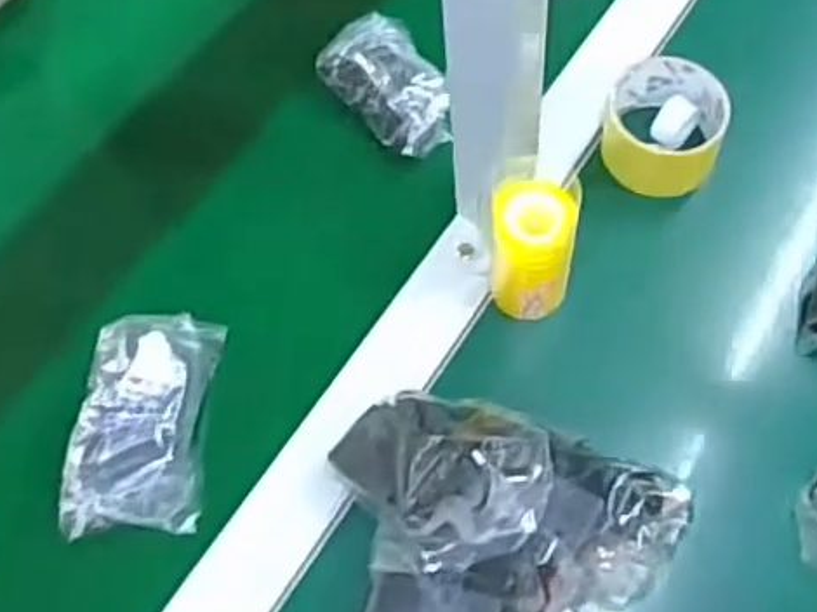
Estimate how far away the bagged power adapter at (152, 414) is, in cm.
58.2
